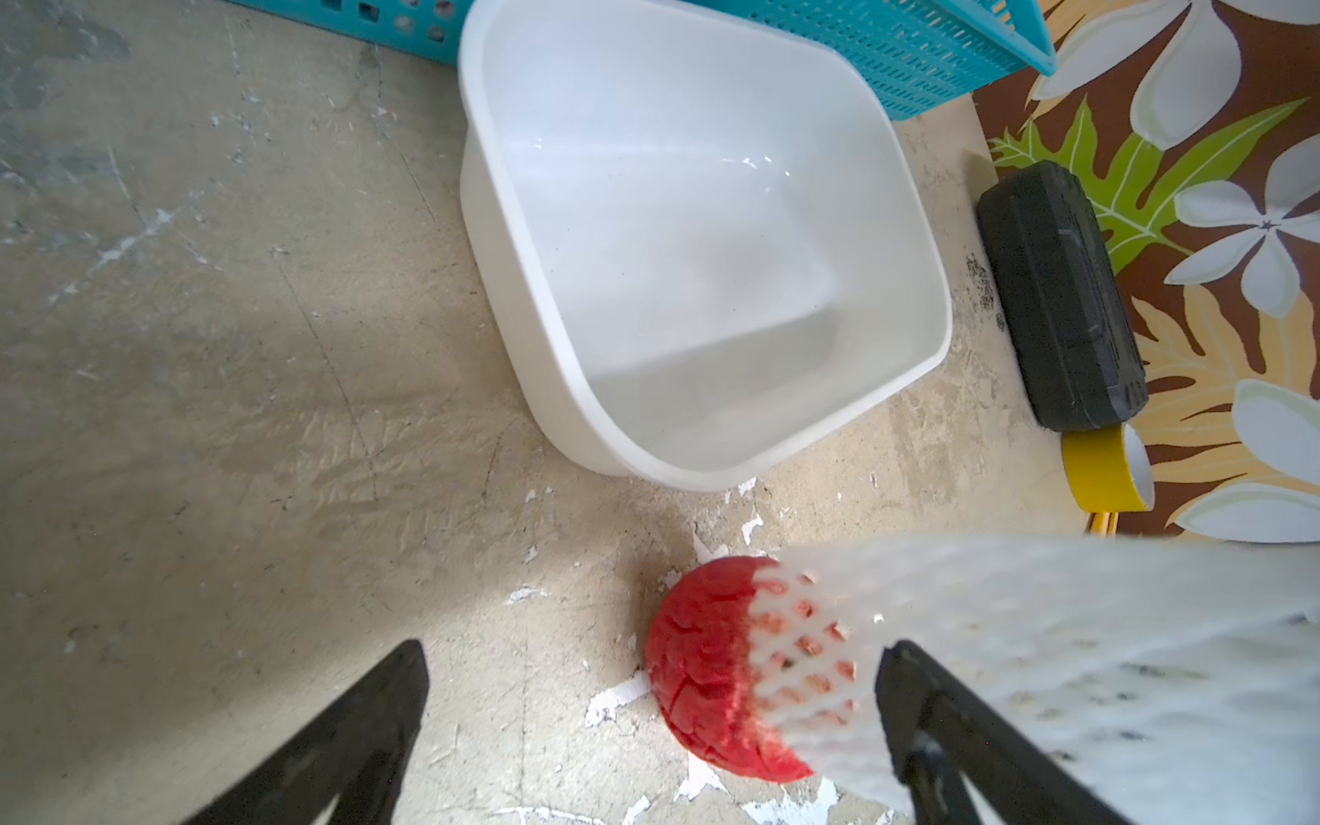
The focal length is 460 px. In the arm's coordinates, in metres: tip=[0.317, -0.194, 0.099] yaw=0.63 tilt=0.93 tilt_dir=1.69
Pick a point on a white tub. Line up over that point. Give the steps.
White tub: at (703, 245)
Where the gripper would land: (524, 625)
Error right in the image ≈ 0.080 m
Error up in the image ≈ 0.172 m
Image right, in the arm's axes = (cos(yaw), sin(yaw)) = (cos(0.63), sin(0.63)) = (0.808, 0.589)
Image up, in the arm's axes = (-sin(yaw), cos(yaw)) = (-0.589, 0.808)
Move = error right × image right + error up × image up = 0.080 × (0.808, 0.589) + 0.172 × (-0.589, 0.808) = (-0.037, 0.186) m
New position = tip + move = (0.317, -0.194) + (-0.037, 0.186) = (0.280, -0.008) m
Distance to move = √((-0.037)² + 0.186²) = 0.190 m
Lined up already (within 0.02 m)? 0.190 ≥ 0.02, so no
